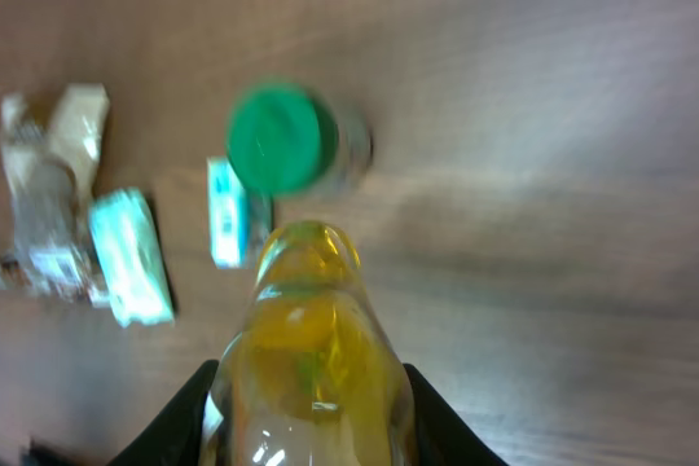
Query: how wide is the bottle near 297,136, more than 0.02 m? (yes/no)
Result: Yes.
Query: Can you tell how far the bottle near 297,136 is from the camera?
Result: Roughly 0.234 m.
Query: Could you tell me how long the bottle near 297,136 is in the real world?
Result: Roughly 0.093 m.
